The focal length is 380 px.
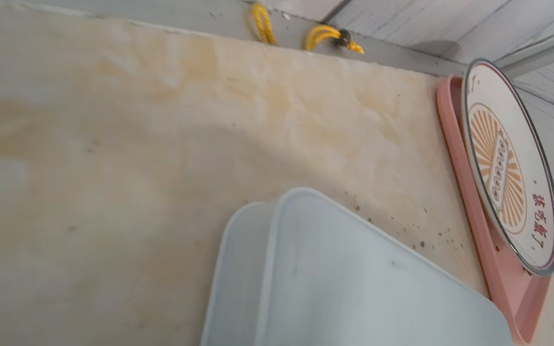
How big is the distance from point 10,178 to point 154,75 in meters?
0.046

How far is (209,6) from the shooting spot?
0.535 ft

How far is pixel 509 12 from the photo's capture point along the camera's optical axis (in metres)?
0.310

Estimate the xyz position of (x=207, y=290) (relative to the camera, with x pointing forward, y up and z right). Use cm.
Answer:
(11.3, -3.1, -1.9)

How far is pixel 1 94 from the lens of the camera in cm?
9.1

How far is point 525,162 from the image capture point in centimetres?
37.2

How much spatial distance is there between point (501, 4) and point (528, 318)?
25.4 centimetres

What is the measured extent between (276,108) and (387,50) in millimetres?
167

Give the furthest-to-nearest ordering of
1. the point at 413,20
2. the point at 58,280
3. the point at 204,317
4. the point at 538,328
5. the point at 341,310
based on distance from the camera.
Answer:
the point at 538,328, the point at 413,20, the point at 341,310, the point at 204,317, the point at 58,280

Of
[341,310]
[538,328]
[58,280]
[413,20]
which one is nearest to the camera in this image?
[58,280]

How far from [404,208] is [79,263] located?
0.568 ft

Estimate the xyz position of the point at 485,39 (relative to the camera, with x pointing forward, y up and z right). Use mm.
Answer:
(379, 134, 224)

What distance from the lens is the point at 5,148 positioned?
0.293 ft

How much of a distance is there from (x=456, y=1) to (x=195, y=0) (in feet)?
0.629

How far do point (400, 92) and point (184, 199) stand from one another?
0.601ft

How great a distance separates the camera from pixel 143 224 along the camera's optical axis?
105mm

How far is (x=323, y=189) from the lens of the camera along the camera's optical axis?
166 millimetres

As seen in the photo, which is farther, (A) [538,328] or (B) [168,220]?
(A) [538,328]

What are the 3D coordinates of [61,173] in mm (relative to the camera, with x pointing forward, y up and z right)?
(95, 0, -50)

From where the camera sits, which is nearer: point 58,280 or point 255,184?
point 58,280

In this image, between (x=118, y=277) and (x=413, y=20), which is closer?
(x=118, y=277)

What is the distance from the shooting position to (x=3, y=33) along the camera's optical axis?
0.094m

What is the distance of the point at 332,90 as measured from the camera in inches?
7.49
